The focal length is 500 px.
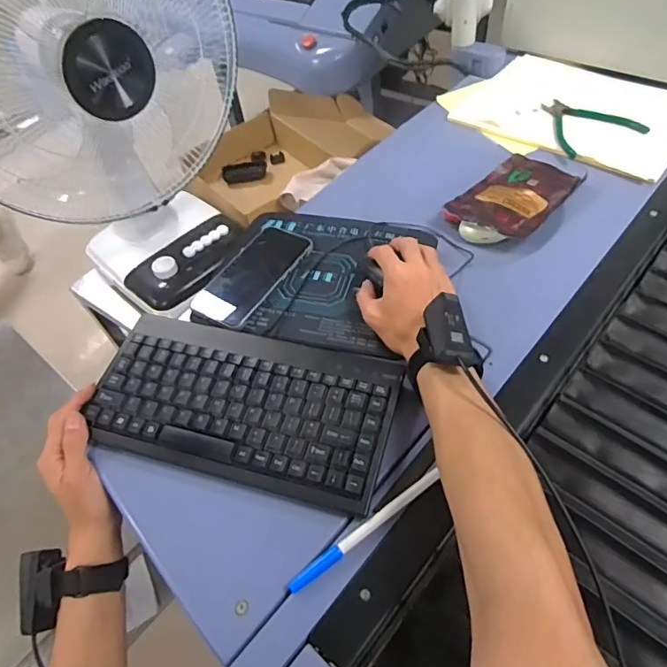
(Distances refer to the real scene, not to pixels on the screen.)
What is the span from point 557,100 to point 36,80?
2.562 ft

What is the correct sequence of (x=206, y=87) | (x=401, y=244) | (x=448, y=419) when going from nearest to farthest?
1. (x=448, y=419)
2. (x=401, y=244)
3. (x=206, y=87)

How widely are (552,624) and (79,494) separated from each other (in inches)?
15.97

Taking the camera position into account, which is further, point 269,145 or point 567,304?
point 269,145

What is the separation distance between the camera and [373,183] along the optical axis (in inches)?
27.03

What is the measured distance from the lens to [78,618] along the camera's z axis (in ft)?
1.475

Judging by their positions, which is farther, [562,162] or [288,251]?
[562,162]

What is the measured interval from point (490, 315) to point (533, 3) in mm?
632

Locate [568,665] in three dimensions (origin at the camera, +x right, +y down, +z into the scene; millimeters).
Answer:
(109, 154, 229)

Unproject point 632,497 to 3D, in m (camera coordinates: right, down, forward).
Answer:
(0.253, 0.139, 0.418)

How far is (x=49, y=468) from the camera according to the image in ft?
1.513

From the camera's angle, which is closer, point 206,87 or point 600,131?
point 600,131

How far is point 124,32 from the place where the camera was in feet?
2.214

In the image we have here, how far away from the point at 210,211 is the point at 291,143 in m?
0.357

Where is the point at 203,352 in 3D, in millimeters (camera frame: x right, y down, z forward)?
(-132, 19, 503)

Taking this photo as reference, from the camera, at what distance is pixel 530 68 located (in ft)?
2.717

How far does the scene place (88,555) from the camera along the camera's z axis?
0.461m

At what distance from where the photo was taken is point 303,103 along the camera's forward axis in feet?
4.393

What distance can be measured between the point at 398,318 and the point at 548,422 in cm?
17.0

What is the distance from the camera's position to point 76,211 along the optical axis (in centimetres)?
86.5

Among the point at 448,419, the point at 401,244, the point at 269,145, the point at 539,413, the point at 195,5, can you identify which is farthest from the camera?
the point at 269,145

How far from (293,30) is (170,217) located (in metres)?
0.748

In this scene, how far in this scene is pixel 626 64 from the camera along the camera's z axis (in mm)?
801
